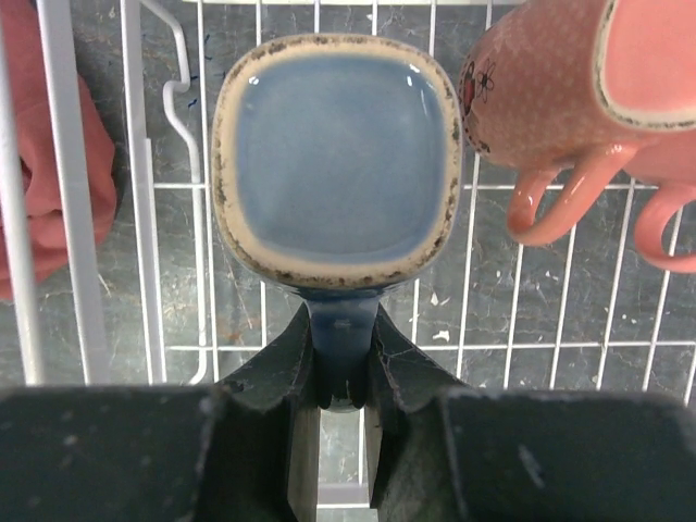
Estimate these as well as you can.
[request] distance from the small grey-blue cup at (335, 174) to pixel (212, 111) (centimeters)?
[reply] 19.7 centimeters
[request] What's the z-distance of the small grey-blue cup at (335, 174) from the camera (centimeters)?
[reply] 6.9 centimeters
[request] At what distance from the camera does pixel (175, 39) appear (centimeters)?
[reply] 22.7 centimeters
